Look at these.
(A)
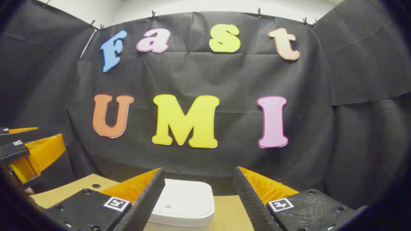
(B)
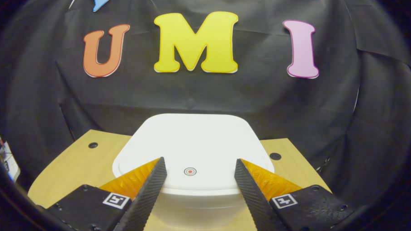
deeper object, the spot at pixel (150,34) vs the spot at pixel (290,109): The spot at pixel (290,109)
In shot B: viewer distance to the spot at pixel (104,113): 63.1 cm
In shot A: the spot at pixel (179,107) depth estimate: 74.1 cm
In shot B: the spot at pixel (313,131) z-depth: 60.9 cm
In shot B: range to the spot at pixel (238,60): 52.1 cm
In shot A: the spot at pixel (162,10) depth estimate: 97.7 cm
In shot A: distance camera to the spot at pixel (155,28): 82.8 cm
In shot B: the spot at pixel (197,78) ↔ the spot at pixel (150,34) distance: 30.6 cm
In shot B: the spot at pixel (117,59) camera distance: 53.1 cm
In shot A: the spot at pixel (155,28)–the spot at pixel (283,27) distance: 92.3 cm
